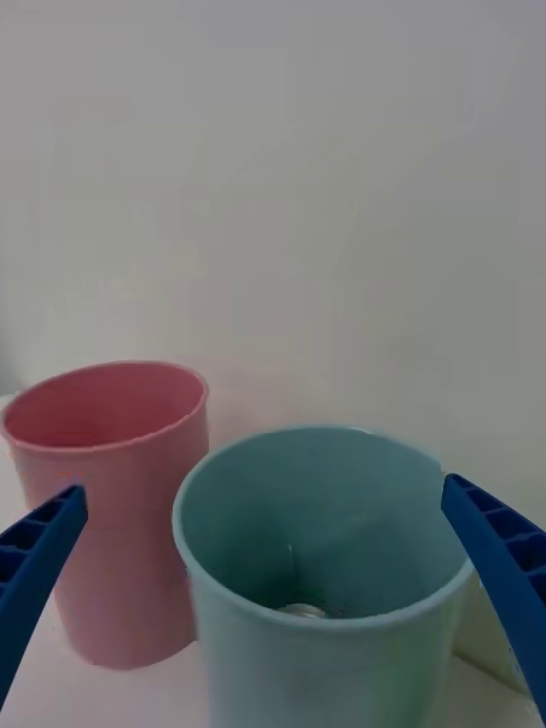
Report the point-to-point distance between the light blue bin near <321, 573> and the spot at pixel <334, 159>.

The direct distance between the light blue bin near <321, 573> and the spot at pixel <334, 159> works out to 12.7 inches.

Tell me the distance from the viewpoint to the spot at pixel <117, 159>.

From the lens, the spot at pixel <117, 159> is about 20.0 inches away.

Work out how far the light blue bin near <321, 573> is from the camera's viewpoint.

The camera is separated from the light blue bin near <321, 573> by 15.0 inches.

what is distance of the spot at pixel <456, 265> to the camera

The spot at pixel <456, 265> is at a depth of 12.8 inches.

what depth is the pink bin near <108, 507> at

From where the picture was taken, the pink bin near <108, 507> is about 13.5 inches away.

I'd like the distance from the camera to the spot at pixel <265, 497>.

The distance from the camera to the spot at pixel <265, 497> is 13.6 inches.

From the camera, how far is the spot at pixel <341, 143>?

The spot at pixel <341, 143> appears at a camera distance of 13.7 inches.

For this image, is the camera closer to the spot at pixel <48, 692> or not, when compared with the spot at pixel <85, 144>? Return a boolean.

true

